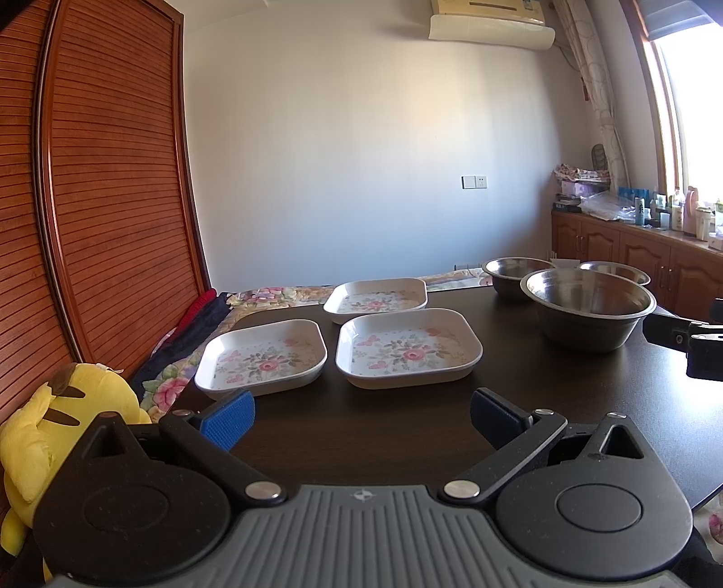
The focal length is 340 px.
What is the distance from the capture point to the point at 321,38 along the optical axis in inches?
63.41

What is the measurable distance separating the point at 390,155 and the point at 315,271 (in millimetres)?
888

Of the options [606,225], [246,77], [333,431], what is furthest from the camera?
[246,77]

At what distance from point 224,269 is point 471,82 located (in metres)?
2.088

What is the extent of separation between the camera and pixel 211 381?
0.344 meters

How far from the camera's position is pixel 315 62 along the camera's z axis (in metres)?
1.679

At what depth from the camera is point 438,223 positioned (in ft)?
6.757

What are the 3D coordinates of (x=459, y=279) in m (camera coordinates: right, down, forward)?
(0.395, -0.157, 1.397)

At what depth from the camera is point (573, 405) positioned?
9.59 inches

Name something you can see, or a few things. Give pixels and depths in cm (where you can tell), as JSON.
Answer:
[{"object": "wooden slatted wardrobe", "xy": [104, 180], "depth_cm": 65.9}, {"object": "dark table", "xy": [361, 434], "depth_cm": 25.5}, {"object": "yellow plush toy", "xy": [59, 429]}]

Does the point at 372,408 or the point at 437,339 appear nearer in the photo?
the point at 372,408

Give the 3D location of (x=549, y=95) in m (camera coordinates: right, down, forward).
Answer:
(1.253, -1.517, 1.686)

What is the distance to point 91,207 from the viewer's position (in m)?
0.621

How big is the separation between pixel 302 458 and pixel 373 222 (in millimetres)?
1963

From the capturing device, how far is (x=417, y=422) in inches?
10.25

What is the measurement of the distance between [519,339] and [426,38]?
7.275ft

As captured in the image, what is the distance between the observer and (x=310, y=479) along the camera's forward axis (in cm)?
21.3

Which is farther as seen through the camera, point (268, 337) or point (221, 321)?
point (221, 321)
